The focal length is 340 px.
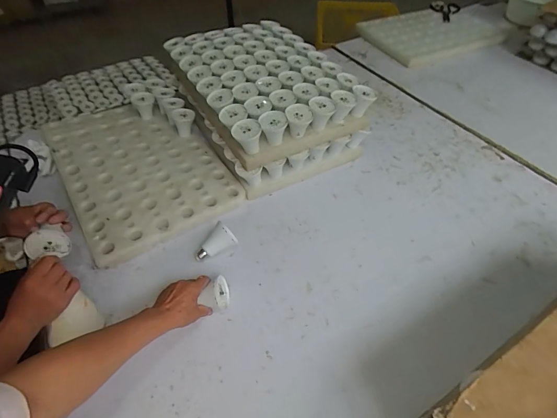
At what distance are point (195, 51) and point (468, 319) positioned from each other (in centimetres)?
98.5

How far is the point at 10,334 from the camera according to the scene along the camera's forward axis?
1.780ft

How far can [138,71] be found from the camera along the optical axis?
6.019 ft

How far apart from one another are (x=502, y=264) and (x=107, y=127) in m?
1.09

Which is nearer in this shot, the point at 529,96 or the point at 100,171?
the point at 100,171

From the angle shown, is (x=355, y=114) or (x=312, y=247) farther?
(x=355, y=114)

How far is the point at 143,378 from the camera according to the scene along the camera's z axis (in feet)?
1.93

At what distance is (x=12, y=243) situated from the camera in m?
1.38

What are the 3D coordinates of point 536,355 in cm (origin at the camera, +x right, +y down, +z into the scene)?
(32.4, 18.4, 43.0)

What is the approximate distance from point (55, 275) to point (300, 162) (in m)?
0.57

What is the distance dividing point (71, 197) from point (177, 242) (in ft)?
1.08

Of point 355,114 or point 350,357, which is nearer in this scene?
point 350,357

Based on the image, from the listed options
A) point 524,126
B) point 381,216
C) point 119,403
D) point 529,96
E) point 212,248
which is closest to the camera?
point 119,403

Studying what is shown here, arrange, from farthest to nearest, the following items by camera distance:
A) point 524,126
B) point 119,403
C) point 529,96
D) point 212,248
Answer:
point 529,96 > point 524,126 > point 212,248 > point 119,403

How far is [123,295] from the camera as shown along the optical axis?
0.72m

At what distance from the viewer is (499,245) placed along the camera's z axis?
783mm

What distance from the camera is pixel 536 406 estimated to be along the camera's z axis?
0.40 metres

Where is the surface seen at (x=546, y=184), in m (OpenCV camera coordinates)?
(0.713, -0.066, 0.914)

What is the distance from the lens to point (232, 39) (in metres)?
1.08

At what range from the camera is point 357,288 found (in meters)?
0.70

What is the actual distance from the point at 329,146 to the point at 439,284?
0.42 metres

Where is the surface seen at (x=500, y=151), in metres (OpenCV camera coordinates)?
(0.656, -0.169, 1.013)

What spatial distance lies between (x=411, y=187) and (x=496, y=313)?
36.3cm
